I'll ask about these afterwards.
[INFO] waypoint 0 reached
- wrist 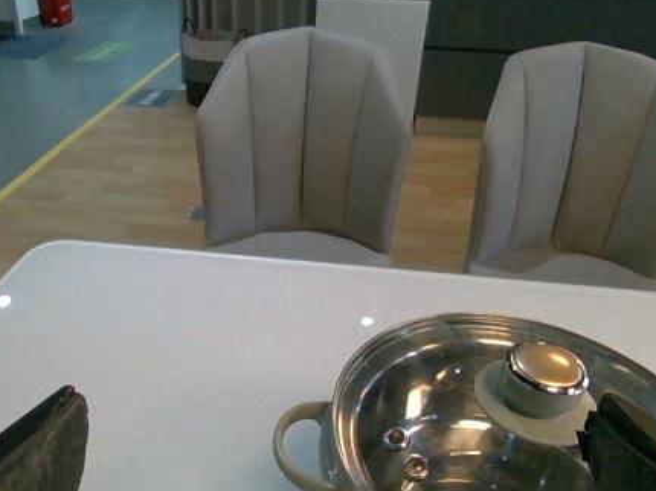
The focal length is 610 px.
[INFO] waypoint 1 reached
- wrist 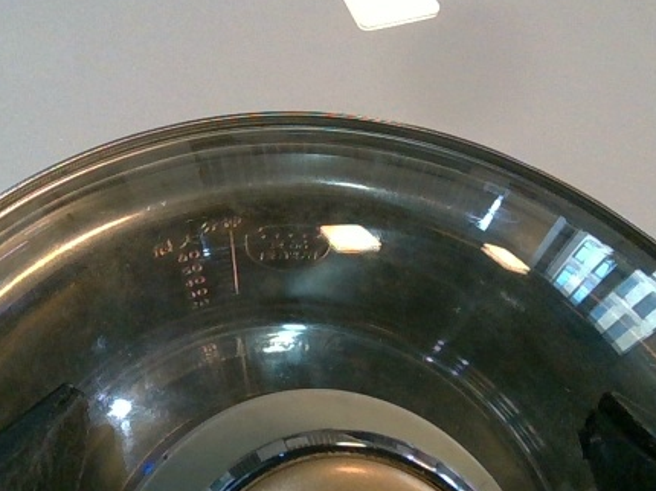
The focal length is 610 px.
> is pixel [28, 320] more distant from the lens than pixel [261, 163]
No
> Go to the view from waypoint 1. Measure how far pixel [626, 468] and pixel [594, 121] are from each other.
1.1 feet
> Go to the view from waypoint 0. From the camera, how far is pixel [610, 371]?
1.5 feet
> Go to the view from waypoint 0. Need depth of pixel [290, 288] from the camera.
2.6 feet
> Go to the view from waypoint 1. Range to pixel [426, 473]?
0.3 feet
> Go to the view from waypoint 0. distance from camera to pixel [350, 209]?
5.0 feet
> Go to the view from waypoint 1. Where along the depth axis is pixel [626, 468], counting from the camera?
0.3 feet
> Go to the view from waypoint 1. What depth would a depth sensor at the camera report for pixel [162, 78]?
1.3 feet
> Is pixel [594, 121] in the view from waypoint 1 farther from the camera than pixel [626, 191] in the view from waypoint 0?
No
